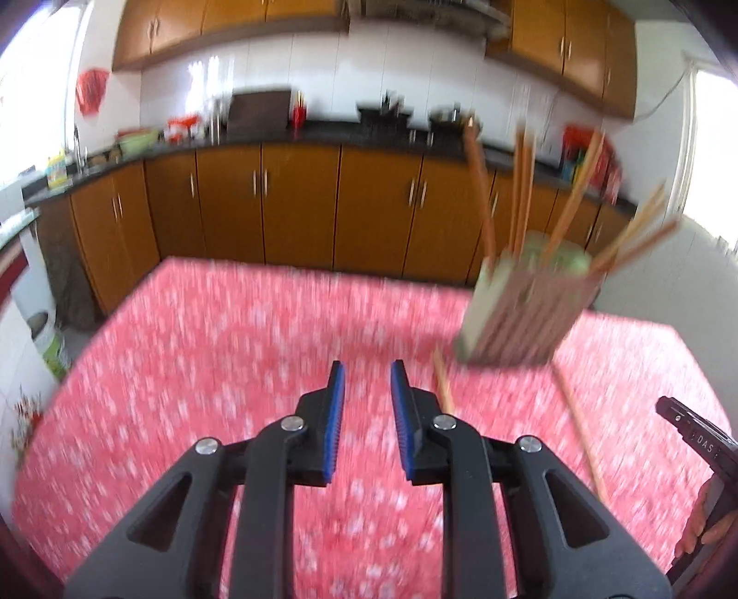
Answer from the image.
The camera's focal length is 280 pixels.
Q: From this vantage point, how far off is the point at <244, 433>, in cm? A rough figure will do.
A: 22 centimeters
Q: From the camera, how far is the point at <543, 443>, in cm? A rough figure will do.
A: 6 centimeters
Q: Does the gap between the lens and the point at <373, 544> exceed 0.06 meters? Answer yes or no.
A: yes
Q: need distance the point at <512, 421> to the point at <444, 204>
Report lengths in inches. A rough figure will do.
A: 50 inches
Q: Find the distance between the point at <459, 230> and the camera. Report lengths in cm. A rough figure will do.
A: 144 centimeters
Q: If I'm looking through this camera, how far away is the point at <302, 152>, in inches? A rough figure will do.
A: 47 inches
